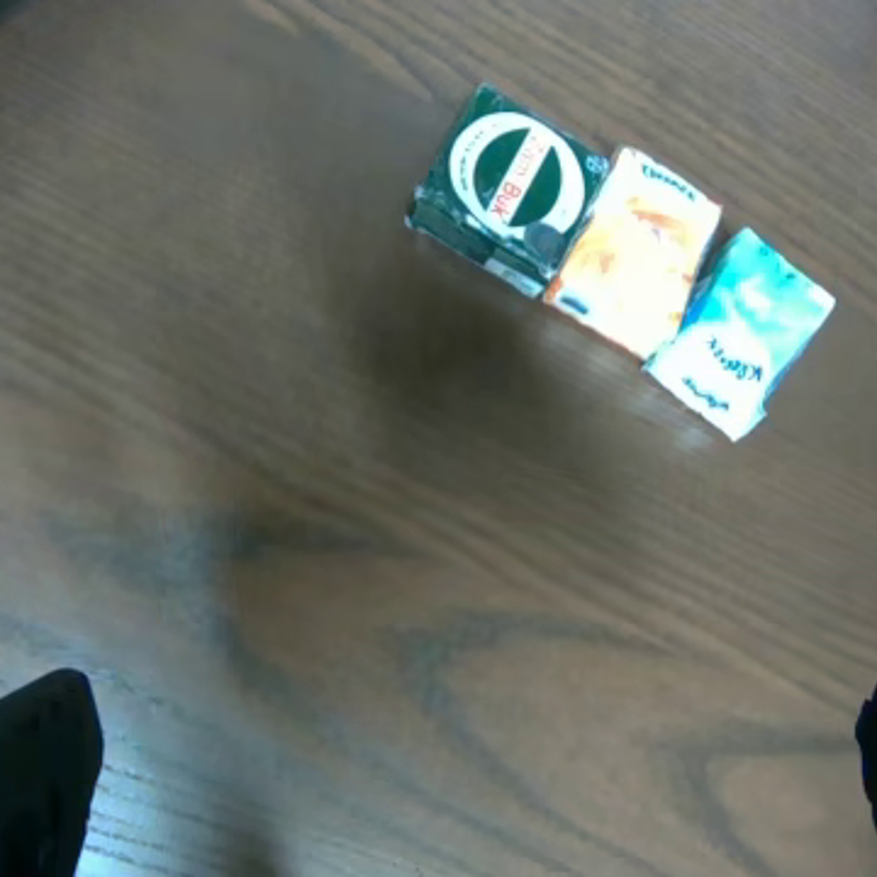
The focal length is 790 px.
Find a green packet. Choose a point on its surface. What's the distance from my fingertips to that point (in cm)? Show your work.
Where the fingertips would meet: at (465, 720), depth ≈ 9.5 cm
Green packet: at (503, 196), depth ≈ 30.5 cm
Forward = object depth − fingertip depth = 30.5 − 9.5 = 21.0 cm
Right of the fingertips ≈ 1.2 cm
Down from the fingertips ≈ -12.8 cm
Distance = √(forward² + right² + down²) = √(21.0² + 1.2² + (-12.8)²) = 24.6 cm
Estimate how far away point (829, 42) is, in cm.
41.8
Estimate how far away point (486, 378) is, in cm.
31.2
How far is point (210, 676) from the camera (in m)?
0.26
